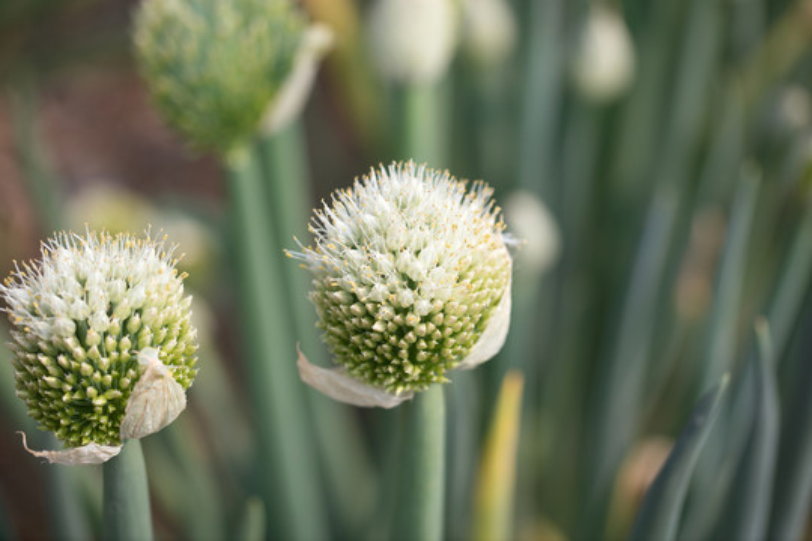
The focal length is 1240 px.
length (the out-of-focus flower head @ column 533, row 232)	0.035 metres
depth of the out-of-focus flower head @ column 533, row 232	0.520 metres
